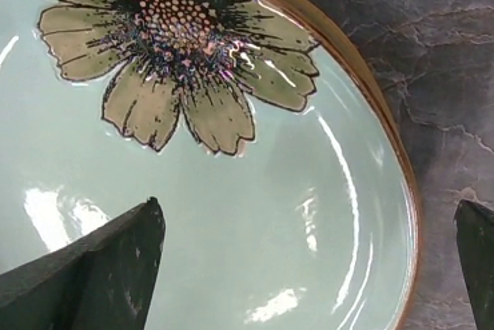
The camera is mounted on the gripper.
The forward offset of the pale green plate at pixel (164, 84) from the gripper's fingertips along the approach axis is 58 mm.
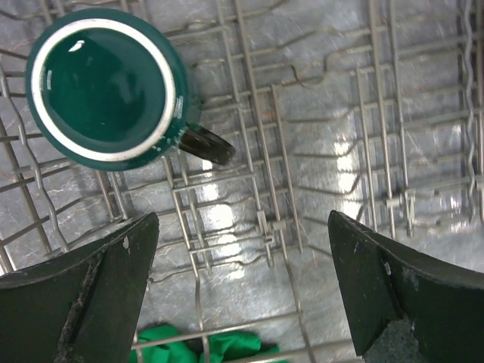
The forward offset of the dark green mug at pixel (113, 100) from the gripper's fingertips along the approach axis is 46 mm.
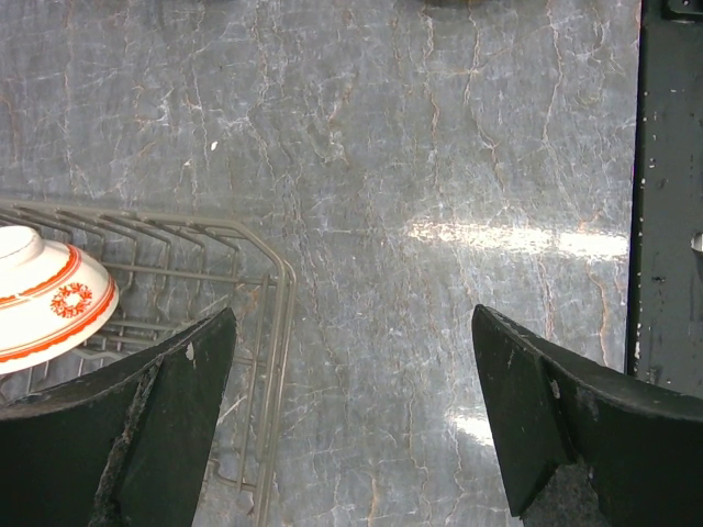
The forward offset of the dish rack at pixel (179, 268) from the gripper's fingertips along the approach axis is 144 mm.
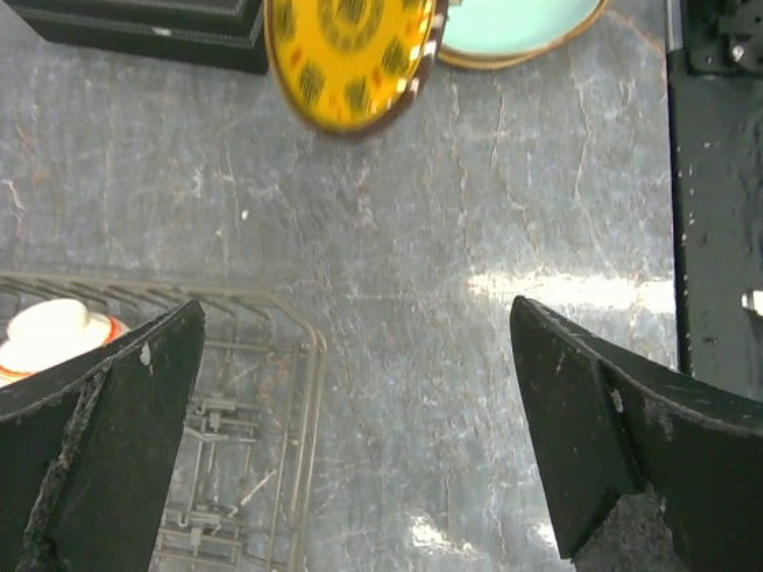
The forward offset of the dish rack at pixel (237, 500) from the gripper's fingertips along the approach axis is 27 mm.
